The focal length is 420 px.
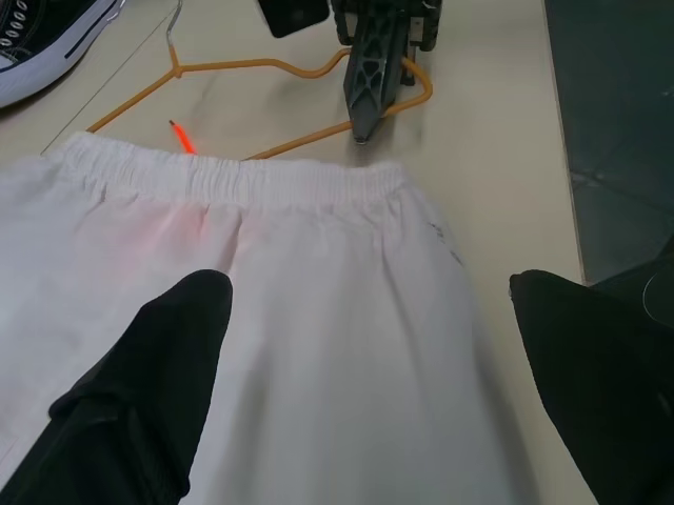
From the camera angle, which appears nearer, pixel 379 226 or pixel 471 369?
pixel 471 369

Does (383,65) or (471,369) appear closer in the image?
(471,369)

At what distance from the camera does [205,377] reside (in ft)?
0.266

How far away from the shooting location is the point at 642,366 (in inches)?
2.43

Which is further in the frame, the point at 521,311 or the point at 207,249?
the point at 207,249

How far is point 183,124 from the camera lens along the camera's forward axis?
28.9cm

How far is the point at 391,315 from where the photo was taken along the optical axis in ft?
0.526

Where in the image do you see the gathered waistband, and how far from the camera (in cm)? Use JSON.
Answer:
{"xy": [263, 185], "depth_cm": 21.0}

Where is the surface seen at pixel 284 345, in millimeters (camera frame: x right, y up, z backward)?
(-20, -35, -160)

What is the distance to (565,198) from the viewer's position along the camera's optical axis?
0.194 meters

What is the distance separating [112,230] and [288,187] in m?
0.097

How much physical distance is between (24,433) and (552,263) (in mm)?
229

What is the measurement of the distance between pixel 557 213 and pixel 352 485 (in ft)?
0.481

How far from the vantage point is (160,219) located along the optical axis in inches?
8.50

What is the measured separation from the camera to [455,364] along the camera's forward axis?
0.143 meters

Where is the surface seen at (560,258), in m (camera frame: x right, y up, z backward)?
(0.095, -0.002, -0.173)

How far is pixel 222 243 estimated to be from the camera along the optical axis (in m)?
0.197

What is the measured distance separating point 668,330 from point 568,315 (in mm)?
15
